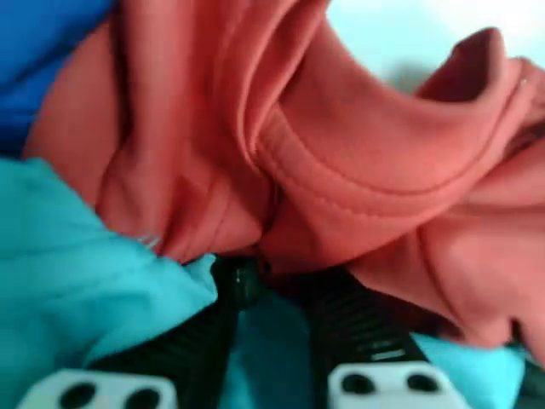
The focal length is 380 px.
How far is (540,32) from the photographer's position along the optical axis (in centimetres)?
10.0

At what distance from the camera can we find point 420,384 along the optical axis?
0.077 metres

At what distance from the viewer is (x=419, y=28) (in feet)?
0.347

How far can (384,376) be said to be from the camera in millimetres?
76

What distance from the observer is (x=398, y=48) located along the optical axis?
0.353ft
